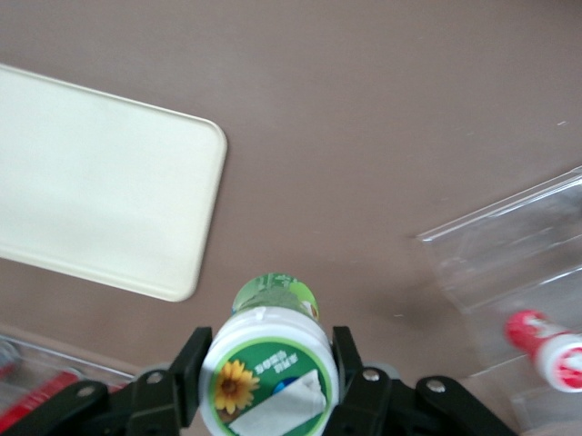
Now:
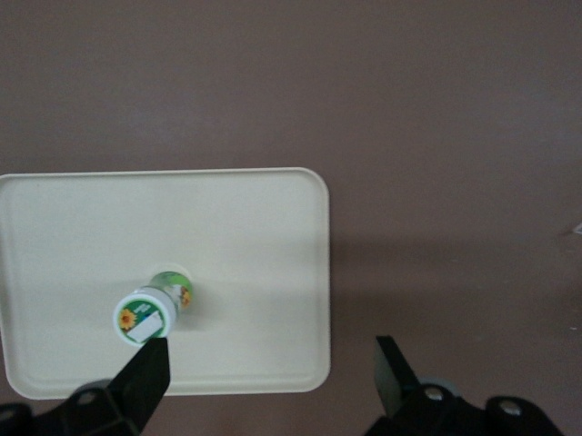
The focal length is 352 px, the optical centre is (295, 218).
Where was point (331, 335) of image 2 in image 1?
[202, 263]
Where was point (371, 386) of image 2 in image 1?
[223, 314]
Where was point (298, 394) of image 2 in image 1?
[164, 303]
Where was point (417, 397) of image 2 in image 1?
on the gripper
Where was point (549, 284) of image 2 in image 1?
[387, 274]
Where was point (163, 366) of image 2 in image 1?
on the gripper
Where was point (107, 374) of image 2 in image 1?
[18, 242]
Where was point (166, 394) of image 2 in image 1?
[60, 272]
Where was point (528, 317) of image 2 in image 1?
[363, 296]
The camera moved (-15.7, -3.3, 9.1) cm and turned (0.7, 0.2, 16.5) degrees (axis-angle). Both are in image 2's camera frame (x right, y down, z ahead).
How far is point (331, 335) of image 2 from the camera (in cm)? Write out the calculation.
Same point in image 1: (202, 263)
Lens distortion: small
Corrected for the turn = (202, 263) rotated by (-0.7, -0.2, -16.5) degrees = (218, 292)
Disparity in x = 218 − 331 = -113 px
Pixels from centre = 218 − 295 = -77 px
Depth = (focal length × move right − pixels from centre × move ahead) / disparity = (352 × (-15.7) − (-77) × 9.1) / (-113) = (-5526.4 − (-700.7)) / (-113) = -4825.7 / (-113) = 42.7 cm
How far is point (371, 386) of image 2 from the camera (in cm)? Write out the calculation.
Same point in image 1: (223, 314)
Lens distortion: small
Corrected for the turn = (223, 314) rotated by (-0.7, -0.2, -16.5) degrees = (252, 335)
Disparity in x = 252 − 371 = -119 px
Pixels from centre = 252 − 295 = -43 px
Depth = (focal length × move right − pixels from centre × move ahead) / disparity = (352 × (-15.7) − (-43) × 9.1) / (-119) = (-5526.4 − (-391.3)) / (-119) = -5135.1 / (-119) = 43.2 cm
